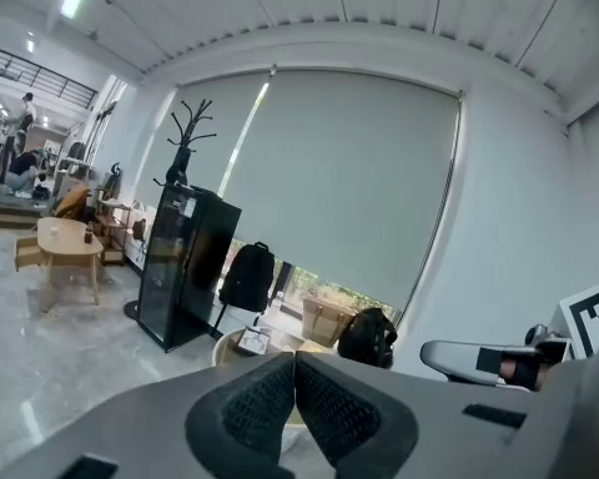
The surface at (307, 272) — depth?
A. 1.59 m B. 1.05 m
A
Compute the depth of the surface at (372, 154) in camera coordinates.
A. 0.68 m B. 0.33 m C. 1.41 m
C
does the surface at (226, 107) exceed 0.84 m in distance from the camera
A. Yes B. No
A
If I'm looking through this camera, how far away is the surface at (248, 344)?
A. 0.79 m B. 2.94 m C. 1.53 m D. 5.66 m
A
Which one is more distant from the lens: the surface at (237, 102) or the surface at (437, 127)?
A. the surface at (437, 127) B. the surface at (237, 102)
B
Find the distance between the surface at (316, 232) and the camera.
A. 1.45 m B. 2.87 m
A
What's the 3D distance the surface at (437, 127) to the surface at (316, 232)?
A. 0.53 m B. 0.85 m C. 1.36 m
C
